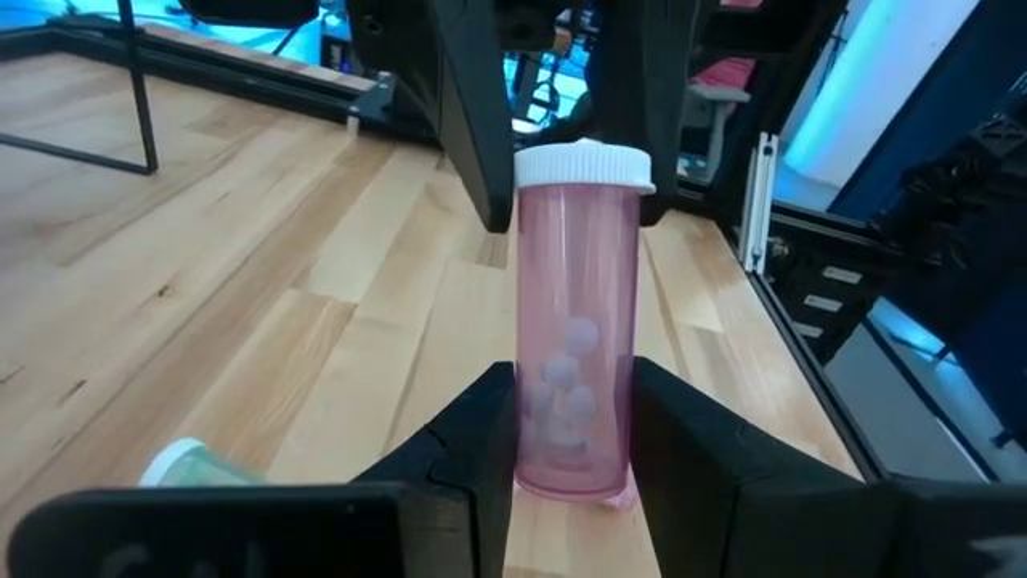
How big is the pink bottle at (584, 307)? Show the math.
Real span ≈ 6.2 cm
Opposite edges: (584, 140), (584, 500)
Span in pixels = 500 - 140 = 360 px
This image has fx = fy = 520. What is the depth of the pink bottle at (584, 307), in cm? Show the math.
Depth = focal length * real span / span in pixels = 520 * 6.2 / 360 = 9.0 cm
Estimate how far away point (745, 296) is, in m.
0.462
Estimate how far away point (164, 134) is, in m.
0.442
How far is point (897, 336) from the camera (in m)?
2.279
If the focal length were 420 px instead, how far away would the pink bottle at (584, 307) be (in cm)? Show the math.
Depth = focal length * real span / span in pixels = 420 * 6.2 / 360 = 7.2 cm
